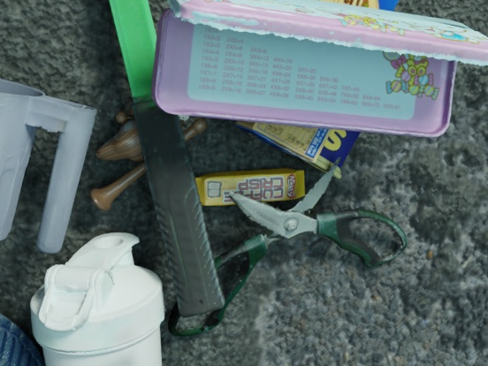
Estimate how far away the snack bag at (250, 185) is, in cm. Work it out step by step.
Edges: (197, 190), (305, 183)
True size ≈ 8.8 cm
Size in the image = √((305 - 197)² + (190 - 183)²) = 108 px
Focal length ≈ 810 px
Depth = focal length × true size / size in the image = 810 × 8.8 / 108 = 66.0 cm
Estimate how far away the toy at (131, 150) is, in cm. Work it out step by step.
Edges: (95, 206), (202, 118)
True size ≈ 10.5 cm
Size in the image = √((202 - 95)² + (206 - 118)²) = 139 px
Depth = focal length × true size / size in the image = 810 × 10.5 / 139 = 61.2 cm
